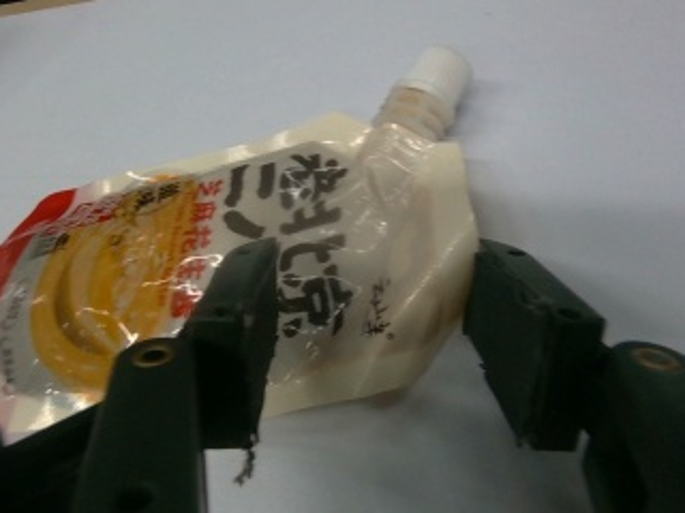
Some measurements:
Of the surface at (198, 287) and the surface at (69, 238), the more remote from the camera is the surface at (69, 238).
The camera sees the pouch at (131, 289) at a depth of 12cm.
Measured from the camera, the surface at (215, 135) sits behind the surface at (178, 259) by 5cm.
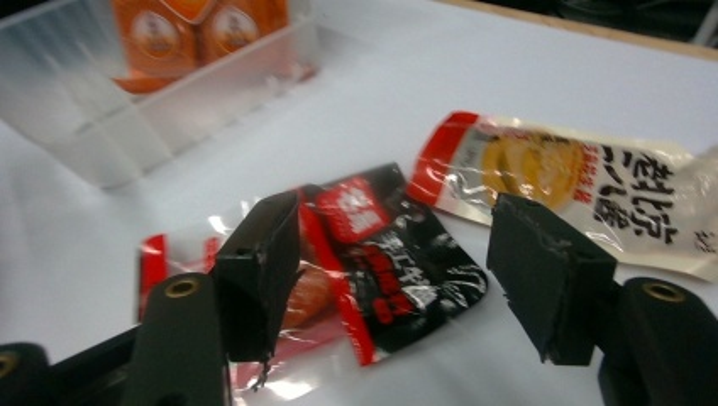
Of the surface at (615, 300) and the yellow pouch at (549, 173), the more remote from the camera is the yellow pouch at (549, 173).
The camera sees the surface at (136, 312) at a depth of 20cm.
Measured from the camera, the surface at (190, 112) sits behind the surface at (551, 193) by 9cm.
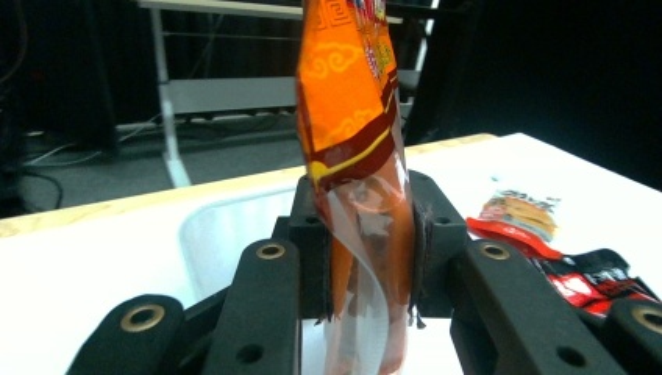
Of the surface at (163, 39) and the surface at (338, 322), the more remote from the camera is the surface at (163, 39).
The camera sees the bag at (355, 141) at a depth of 7cm.
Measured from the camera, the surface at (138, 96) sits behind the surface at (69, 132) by 23cm.
